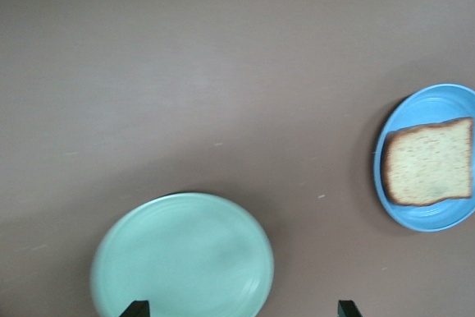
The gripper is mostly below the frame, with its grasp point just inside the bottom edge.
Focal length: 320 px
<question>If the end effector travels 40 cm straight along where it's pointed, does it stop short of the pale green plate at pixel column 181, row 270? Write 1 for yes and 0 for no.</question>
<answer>0</answer>
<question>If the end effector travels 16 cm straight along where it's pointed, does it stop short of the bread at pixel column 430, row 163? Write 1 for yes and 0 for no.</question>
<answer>1</answer>
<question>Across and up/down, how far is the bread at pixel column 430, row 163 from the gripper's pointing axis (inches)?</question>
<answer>right by 9.3, up by 2.8</answer>
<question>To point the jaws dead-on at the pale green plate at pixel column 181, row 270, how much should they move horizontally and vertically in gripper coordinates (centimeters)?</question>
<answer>left by 9.3, down by 6.1</answer>
